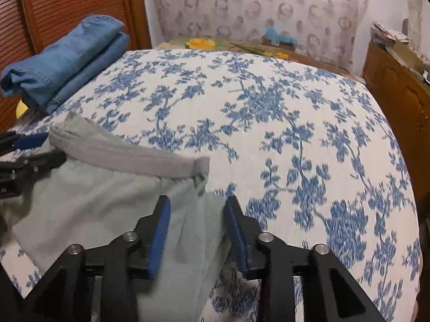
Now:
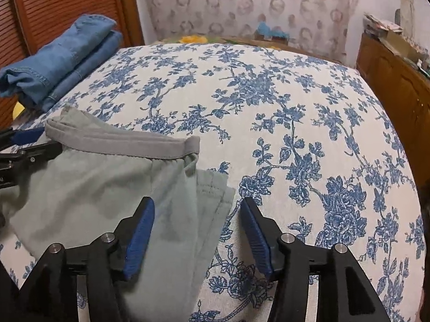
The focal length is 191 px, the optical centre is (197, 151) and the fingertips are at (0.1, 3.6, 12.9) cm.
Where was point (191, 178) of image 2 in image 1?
[200, 199]
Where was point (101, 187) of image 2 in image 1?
[107, 204]
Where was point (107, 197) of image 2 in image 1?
[113, 215]
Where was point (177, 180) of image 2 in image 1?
[186, 200]
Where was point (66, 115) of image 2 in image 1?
[71, 121]
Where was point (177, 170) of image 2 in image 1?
[186, 190]
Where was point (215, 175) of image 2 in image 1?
[224, 198]
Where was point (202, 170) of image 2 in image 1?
[211, 191]
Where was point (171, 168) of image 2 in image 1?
[180, 188]
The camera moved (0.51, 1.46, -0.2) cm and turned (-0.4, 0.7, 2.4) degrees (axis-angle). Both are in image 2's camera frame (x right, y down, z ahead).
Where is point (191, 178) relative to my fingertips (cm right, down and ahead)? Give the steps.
In image 1: (200, 199)
Lens distortion: too large to triangulate
Depth by eye ≈ 13.0 cm
Right of the camera = (x − centre x) × depth / focal length = (191 − 197) × 13.0 / 191 = -0.4 cm
Down from the camera = (y − centre y) × depth / focal length = (178 − 151) × 13.0 / 191 = 1.8 cm
Offset = (right, down, depth) − fingertips = (-0.4, 1.8, 13.0) − (0.1, 3.6, 12.9) = (-0.5, -1.8, 0.1) cm
Would the fingertips close on that exact spot? maybe
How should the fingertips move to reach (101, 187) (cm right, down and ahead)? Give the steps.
In image 1: (107, 204)
Lens distortion: too large to triangulate
Depth by eye ≈ 13.0 cm
Right of the camera ≈ -7.2 cm
Down from the camera ≈ 2.7 cm
Offset = (right, down, depth) − fingertips = (-7.2, 2.7, 13.0) − (0.1, 3.6, 12.9) = (-7.3, -0.9, 0.1) cm
Would the fingertips close on that exact spot? no
